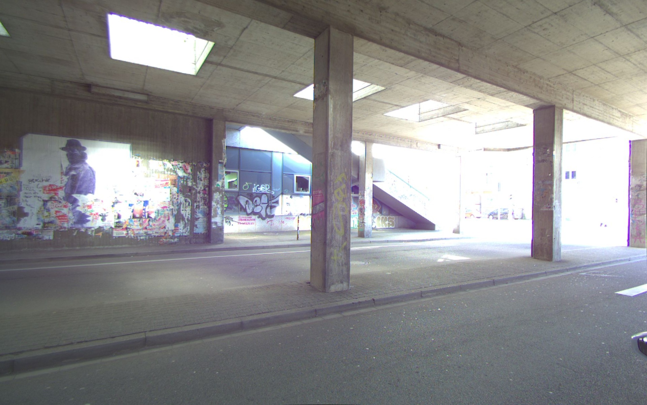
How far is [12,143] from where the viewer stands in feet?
31.2

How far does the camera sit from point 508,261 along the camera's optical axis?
8193 millimetres

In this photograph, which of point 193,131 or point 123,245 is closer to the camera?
point 123,245

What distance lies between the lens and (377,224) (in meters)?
21.2

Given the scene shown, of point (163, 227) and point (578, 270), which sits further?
point (163, 227)

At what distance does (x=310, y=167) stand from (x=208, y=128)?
822 centimetres

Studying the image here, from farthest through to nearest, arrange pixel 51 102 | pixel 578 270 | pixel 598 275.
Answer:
pixel 51 102 > pixel 578 270 > pixel 598 275

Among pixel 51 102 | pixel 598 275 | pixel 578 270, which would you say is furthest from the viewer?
pixel 51 102

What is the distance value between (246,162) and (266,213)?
2.68 meters

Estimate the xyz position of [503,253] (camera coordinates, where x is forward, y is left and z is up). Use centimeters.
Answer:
(1024, -548, -144)

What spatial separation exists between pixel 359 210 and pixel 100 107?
10.8 meters

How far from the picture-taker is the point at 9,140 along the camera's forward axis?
946 centimetres

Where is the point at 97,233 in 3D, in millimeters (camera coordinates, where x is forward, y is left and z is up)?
(10550, 7276, -862)

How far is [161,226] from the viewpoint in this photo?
37.9 feet

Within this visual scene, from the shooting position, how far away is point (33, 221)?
32.1 ft

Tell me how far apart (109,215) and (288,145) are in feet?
26.5

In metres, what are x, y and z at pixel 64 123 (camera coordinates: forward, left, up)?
(10.10, 7.96, 2.38)

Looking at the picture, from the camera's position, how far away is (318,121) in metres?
5.30

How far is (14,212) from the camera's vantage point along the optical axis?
955 cm

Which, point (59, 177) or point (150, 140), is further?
point (150, 140)

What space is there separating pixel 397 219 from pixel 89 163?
16910 millimetres

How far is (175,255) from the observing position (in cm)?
936

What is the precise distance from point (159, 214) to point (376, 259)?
7.67 metres
